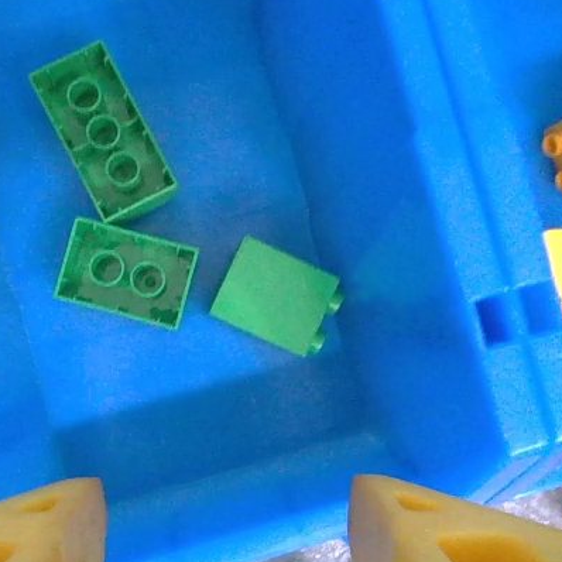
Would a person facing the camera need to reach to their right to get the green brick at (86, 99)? yes
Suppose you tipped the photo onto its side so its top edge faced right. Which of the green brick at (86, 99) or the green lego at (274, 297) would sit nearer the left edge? the green lego
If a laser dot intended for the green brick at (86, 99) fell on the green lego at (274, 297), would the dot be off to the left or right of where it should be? right
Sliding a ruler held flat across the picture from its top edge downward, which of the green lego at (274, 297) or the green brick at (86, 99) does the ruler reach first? the green brick
